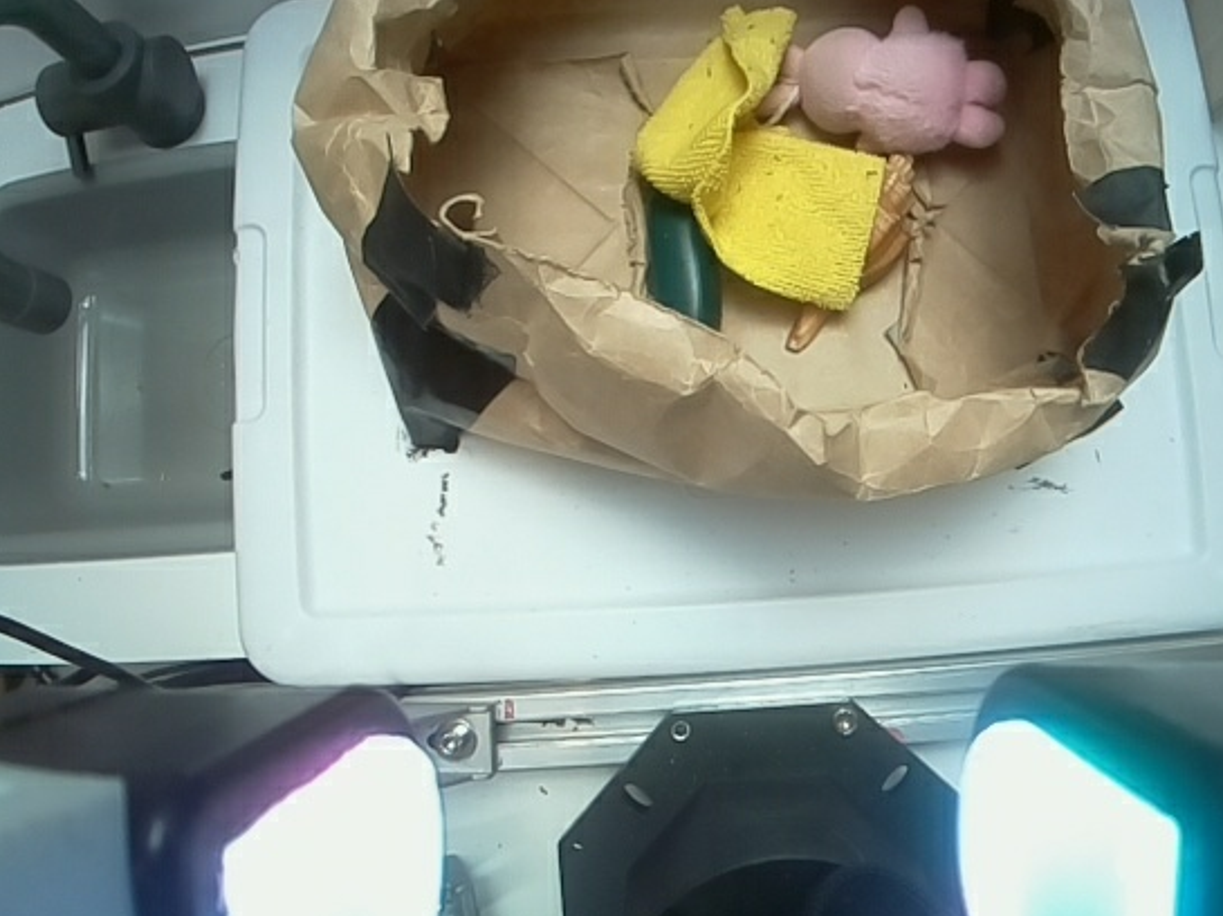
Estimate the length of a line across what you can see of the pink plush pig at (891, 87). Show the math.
Actual size ~ 5.0 cm
Edges: (887, 152), (897, 13)
Apparent size = sqrt((897 - 887)**2 + (152 - 13)**2) = 139 px
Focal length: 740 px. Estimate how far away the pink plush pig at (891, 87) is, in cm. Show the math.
Depth = focal length * actual size / apparent size = 740 * 5.0 / 139 = 26.6 cm
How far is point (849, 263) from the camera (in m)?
0.27
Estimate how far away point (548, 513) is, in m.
0.28
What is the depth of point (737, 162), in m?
0.27
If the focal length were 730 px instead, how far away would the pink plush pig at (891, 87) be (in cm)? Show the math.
Depth = focal length * actual size / apparent size = 730 * 5.0 / 139 = 26.3 cm
